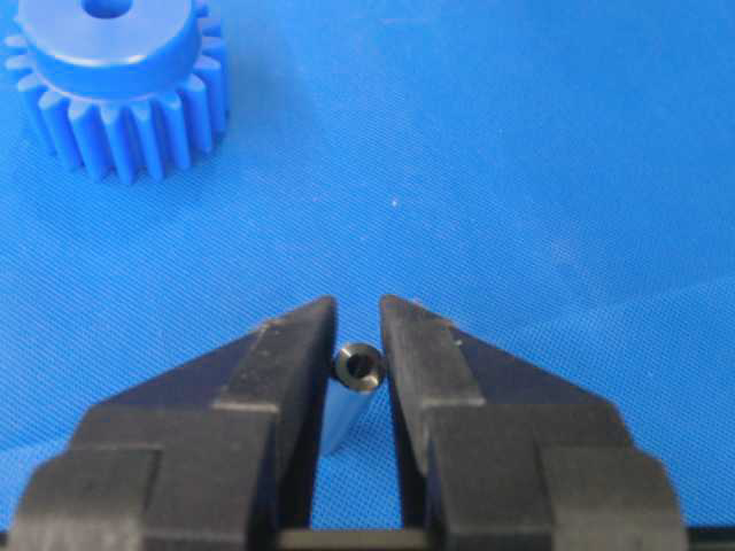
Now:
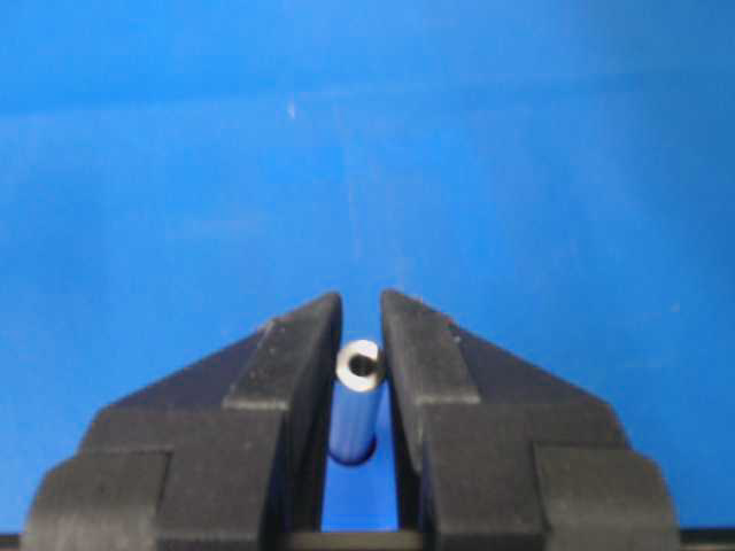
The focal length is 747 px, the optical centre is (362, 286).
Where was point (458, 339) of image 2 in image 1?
on the gripper
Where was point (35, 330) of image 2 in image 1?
out of view
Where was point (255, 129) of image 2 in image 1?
out of view
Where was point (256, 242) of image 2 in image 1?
out of view
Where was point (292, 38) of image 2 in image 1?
out of view
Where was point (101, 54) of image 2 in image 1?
out of view
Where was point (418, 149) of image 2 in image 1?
out of view
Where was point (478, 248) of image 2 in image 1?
out of view
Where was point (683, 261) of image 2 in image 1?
out of view
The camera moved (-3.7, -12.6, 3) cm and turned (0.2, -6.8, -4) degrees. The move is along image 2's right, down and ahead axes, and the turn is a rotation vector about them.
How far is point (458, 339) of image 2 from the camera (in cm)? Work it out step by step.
In image 1: it moves with the camera, so can't triangulate
Depth by eye ≈ 12.2 cm
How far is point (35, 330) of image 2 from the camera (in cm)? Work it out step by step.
In image 1: out of view, so can't triangulate
Depth by eye ≈ 25.3 cm
